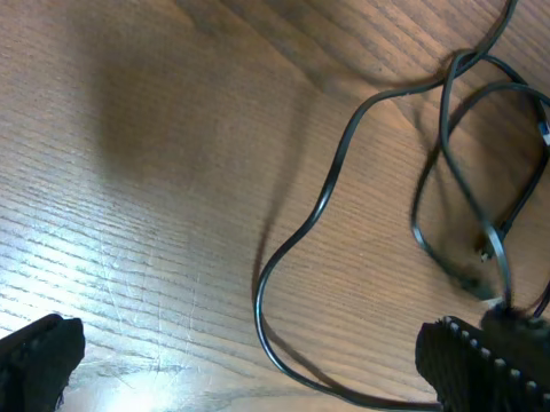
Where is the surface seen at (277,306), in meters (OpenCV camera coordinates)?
(0.001, 0.063, 0.233)

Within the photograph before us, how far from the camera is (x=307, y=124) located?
220 mm

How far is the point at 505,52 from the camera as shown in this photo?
26.1 cm

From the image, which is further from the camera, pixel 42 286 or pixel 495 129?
pixel 495 129

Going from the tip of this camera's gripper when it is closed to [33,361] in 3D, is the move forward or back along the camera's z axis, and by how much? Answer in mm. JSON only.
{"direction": "back", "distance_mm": 19}

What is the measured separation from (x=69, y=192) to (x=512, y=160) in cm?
29.5

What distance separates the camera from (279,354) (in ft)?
0.79

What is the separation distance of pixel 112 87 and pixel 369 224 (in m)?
0.17

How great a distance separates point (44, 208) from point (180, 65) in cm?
10.0

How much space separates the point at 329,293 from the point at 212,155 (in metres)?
0.12

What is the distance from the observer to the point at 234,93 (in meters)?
0.20

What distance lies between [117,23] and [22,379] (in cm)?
16.4

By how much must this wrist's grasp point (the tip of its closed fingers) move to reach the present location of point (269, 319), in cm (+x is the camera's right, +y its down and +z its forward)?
(0.3, 3.7, 13.8)

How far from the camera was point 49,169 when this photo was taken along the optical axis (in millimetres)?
176

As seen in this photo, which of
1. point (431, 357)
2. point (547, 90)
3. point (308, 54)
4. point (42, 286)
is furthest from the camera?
point (547, 90)

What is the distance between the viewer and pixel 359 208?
24.2cm

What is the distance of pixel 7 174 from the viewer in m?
0.17

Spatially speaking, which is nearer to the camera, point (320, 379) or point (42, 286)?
point (42, 286)

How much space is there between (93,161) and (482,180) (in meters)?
0.26

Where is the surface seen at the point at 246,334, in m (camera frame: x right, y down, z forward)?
(-0.018, 0.080, 0.229)

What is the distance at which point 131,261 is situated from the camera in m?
0.20

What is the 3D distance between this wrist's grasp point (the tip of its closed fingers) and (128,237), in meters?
0.12

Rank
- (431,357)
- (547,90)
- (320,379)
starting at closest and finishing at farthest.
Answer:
(431,357) → (320,379) → (547,90)

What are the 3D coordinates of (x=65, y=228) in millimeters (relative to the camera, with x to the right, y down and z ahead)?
(-107, 11, 183)

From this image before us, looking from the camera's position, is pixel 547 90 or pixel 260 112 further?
pixel 547 90

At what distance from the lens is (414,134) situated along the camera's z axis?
0.810 feet

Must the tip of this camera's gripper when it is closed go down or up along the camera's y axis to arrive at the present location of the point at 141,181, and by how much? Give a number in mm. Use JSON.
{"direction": "up", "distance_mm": 47}
